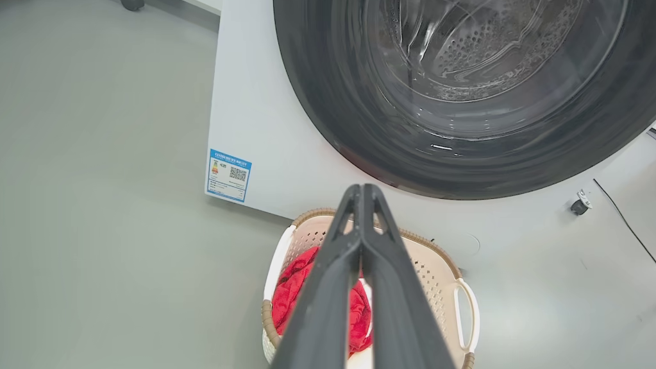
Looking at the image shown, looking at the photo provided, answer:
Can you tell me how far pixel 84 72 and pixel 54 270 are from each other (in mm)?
503

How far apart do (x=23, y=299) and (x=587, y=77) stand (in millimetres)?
787

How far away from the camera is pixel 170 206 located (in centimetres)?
59.7

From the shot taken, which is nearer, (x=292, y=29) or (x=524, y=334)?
(x=292, y=29)

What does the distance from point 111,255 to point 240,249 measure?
0.633 feet

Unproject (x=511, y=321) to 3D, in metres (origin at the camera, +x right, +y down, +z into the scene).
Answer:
(0.437, 0.329, 0.702)

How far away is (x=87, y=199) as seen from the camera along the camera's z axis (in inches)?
21.67

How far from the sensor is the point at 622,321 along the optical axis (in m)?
0.842

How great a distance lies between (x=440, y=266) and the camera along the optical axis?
525 millimetres

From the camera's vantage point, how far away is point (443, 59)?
1.363 feet

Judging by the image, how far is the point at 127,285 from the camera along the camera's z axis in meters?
0.484

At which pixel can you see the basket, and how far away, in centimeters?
(438, 273), 53.0 centimeters

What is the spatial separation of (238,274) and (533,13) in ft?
1.903

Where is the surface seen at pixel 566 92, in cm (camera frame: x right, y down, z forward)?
(32.0, -12.4, 38.6)

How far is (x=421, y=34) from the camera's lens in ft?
1.307

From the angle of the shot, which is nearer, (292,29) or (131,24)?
(292,29)

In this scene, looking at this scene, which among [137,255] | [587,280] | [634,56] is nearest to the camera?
[634,56]

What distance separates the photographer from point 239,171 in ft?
1.813
